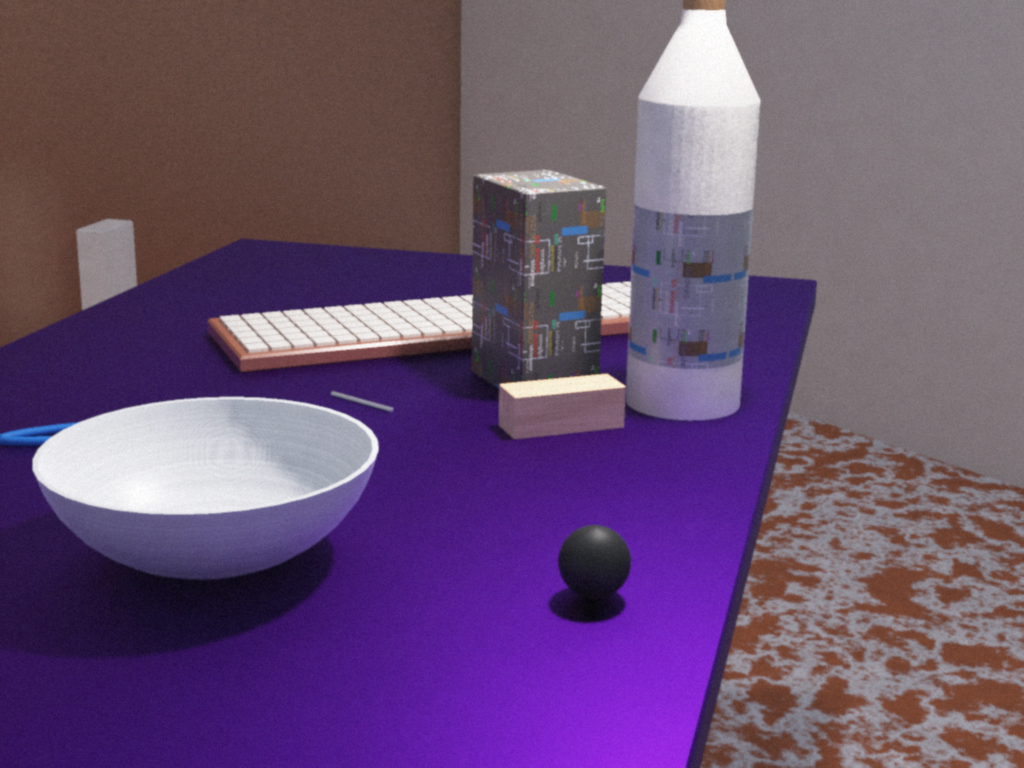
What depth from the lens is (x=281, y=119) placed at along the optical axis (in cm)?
435.9

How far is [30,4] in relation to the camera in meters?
3.804

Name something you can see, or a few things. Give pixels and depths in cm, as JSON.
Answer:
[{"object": "box", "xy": [536, 276], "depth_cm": 108.5}, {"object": "bowl", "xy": [206, 476], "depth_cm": 90.0}]

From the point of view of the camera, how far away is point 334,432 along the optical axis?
88.8cm

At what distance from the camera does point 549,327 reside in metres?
1.103

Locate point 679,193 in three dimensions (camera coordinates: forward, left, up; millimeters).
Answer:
(1031, -120, 136)

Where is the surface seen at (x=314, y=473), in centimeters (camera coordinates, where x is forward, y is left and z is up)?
(88.8, 12.1, -5.5)

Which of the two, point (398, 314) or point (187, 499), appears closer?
point (187, 499)

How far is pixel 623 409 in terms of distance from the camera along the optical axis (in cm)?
105.6

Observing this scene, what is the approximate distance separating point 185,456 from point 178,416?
0.026 metres

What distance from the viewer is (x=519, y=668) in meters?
0.711

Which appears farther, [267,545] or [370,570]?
[370,570]

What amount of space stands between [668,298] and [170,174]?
3.350m

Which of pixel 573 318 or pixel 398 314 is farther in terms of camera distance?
pixel 398 314

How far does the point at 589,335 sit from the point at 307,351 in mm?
240

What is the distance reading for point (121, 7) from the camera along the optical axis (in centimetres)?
396.1

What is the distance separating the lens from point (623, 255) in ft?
14.055

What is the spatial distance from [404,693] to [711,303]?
0.465 meters
